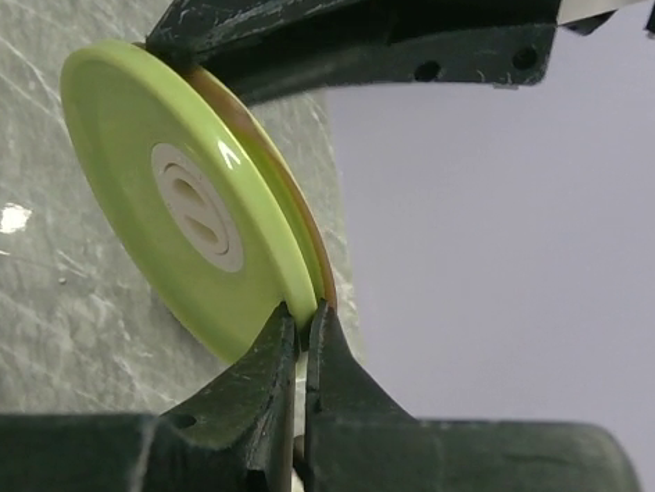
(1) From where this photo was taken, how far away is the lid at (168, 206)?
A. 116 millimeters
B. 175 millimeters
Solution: B. 175 millimeters
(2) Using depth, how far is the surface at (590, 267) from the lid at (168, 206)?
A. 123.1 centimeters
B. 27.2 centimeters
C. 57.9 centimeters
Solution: C. 57.9 centimeters
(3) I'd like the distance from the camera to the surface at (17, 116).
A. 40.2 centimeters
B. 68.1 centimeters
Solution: A. 40.2 centimeters
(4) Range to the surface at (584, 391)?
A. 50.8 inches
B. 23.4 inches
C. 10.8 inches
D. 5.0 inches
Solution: B. 23.4 inches
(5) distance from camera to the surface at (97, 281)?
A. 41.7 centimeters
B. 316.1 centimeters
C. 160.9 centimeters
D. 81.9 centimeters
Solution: A. 41.7 centimeters
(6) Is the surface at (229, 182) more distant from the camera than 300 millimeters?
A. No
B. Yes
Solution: A. No
